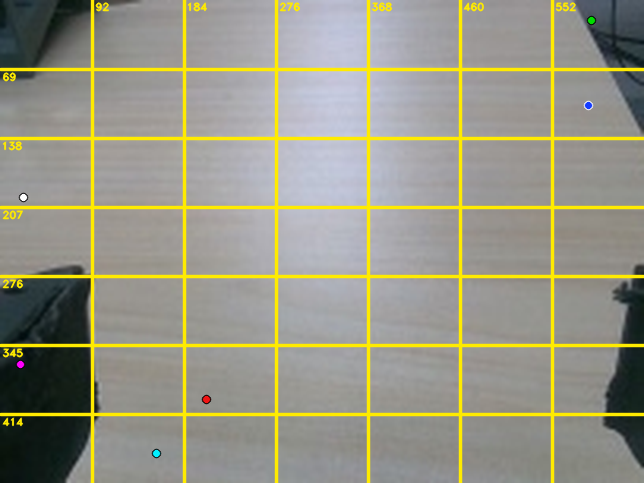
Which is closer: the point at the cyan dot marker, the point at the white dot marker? point at the cyan dot marker
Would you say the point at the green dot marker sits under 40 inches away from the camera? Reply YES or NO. NO.
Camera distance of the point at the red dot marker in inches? 6.4
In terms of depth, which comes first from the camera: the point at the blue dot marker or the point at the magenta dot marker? point at the magenta dot marker
